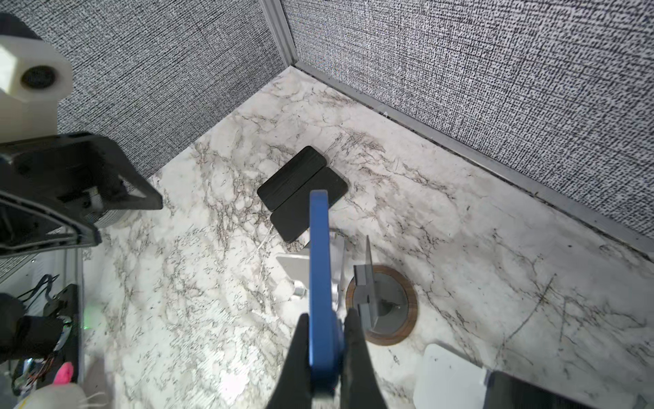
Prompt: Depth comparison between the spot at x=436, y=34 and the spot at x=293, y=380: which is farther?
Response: spot at x=436, y=34

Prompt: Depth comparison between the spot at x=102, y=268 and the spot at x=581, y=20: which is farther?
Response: spot at x=102, y=268

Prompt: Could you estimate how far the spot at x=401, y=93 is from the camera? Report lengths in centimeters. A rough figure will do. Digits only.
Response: 47

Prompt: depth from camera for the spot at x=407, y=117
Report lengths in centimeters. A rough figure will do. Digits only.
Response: 48

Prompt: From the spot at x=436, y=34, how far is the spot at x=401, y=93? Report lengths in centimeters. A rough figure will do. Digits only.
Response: 13

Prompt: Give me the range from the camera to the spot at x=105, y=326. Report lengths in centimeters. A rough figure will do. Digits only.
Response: 43

